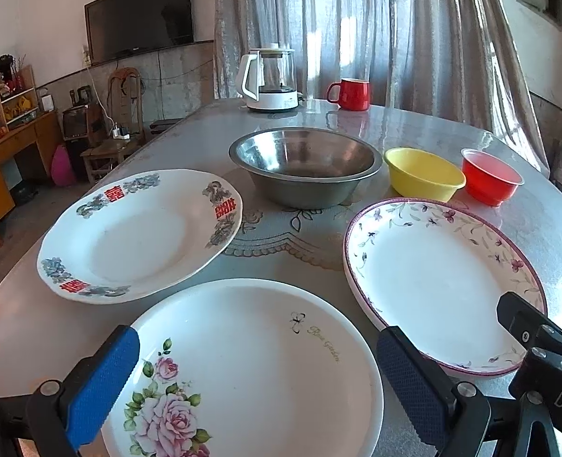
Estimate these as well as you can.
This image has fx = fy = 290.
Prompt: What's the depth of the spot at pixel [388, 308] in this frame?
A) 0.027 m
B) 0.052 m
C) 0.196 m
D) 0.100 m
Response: C

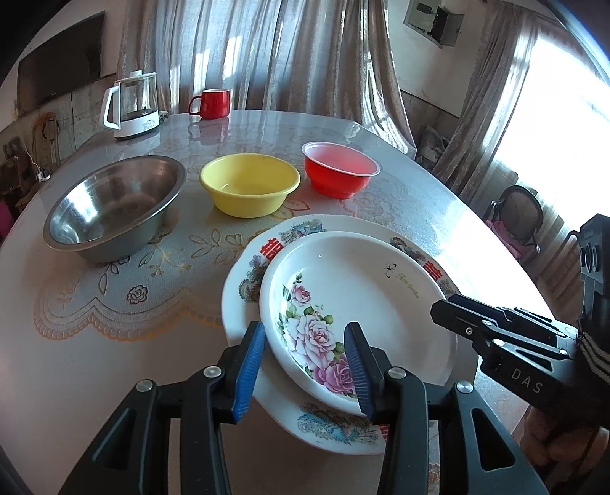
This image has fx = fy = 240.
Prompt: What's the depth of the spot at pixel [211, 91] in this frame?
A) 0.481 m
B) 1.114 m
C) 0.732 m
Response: A

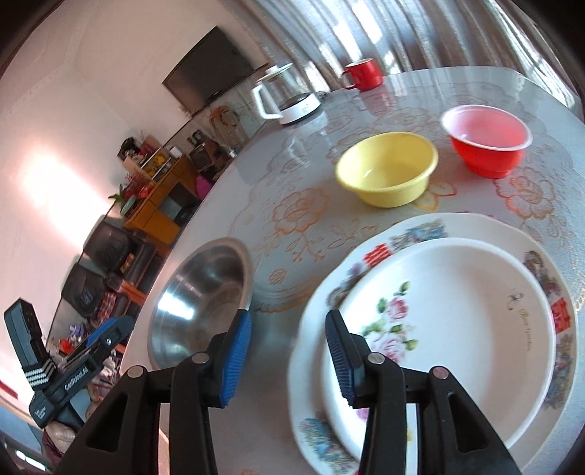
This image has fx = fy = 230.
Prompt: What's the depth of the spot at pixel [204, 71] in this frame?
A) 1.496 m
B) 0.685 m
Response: A

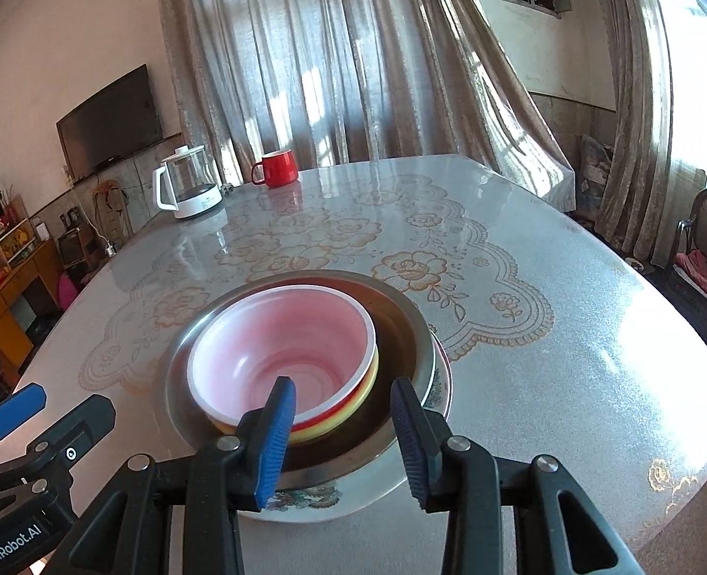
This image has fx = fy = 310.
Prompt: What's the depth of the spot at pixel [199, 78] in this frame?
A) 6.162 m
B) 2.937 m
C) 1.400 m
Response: C

